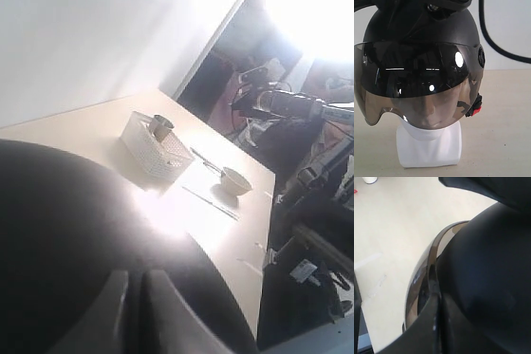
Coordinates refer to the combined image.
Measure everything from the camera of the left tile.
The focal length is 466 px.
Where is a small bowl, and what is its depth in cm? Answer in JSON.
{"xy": [235, 180], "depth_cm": 139.8}
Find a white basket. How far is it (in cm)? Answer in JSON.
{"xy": [155, 144], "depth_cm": 117.6}
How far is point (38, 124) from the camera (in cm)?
110.9
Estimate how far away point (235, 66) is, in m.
2.818
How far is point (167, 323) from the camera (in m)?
0.089
